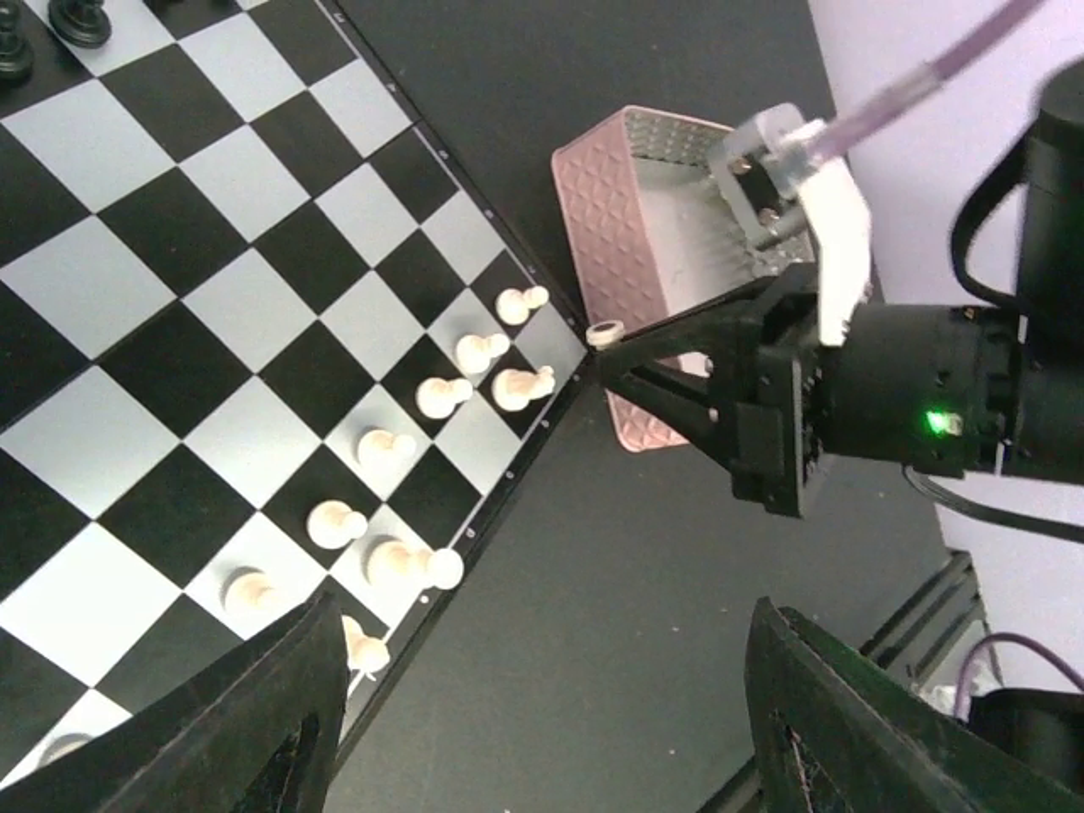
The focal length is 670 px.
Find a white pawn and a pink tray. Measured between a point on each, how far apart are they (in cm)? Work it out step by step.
White pawn: pixel (514, 304), depth ~ 29.1 cm
Pink tray: pixel (674, 253), depth ~ 41.3 cm
Gap in the image plane ~ 10.7 cm
Depth gap = 41.3 - 29.1 = 12.2 cm
Total distance = sqrt(gap in the image plane**2 + depth gap**2) = sqrt(10.7**2 + 12.2**2) = 16.2 cm
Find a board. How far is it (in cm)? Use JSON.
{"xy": [246, 246], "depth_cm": 22.4}
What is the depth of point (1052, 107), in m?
0.153
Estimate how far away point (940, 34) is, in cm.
60.9
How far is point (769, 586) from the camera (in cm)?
42.6
